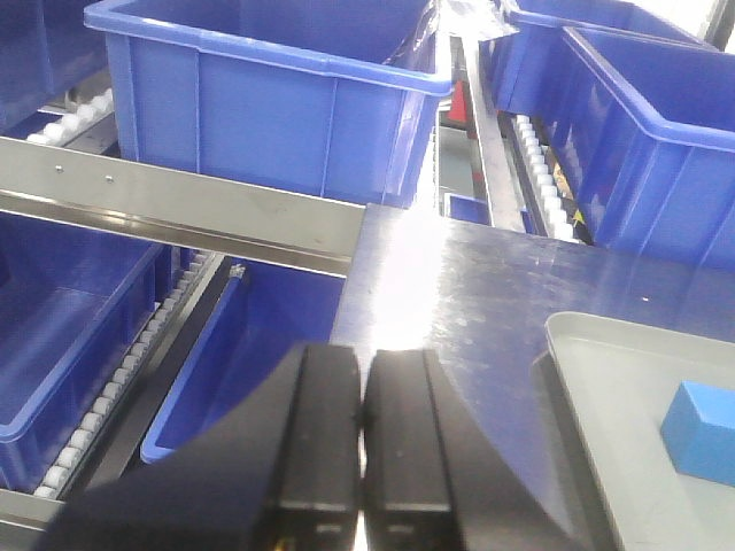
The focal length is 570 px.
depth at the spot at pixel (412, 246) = 20.0 inches
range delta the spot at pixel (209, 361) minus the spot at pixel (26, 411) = 7.0 inches
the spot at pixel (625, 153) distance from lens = 22.8 inches
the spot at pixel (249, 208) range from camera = 24.5 inches
